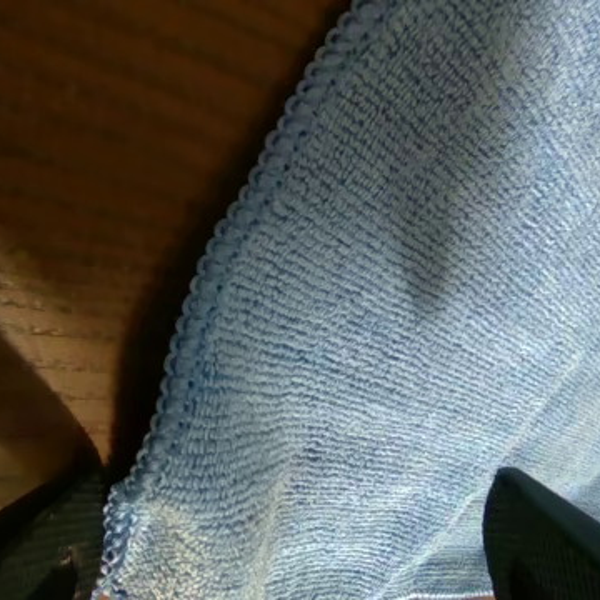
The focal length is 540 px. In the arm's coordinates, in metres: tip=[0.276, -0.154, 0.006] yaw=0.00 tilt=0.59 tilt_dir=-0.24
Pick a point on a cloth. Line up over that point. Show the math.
Cloth: at (512, 247)
Where the gripper would land: (249, 446)
Error right in the image ≈ 0.070 m
Error up in the image ≈ 0.024 m
Image right, in the arm's axes = (cos(yaw), sin(yaw)) = (cos(0.00), sin(0.00)) = (1.000, 0.000)
Image up, in the arm's axes = (-sin(yaw), cos(yaw)) = (0.000, 1.000)
Move = error right · image right + error up · image up = 0.070 · (1.000, 0.000) + 0.024 · (0.000, 1.000) = (0.070, 0.024) m
Target = tip + move = (0.276, -0.154) + (0.070, 0.024) = (0.346, -0.130) m
Distance to move = √(0.070² + 0.024²) = 0.074 m
Lined up before moving (within 0.02 m)? 0.074 ≥ 0.02, so no
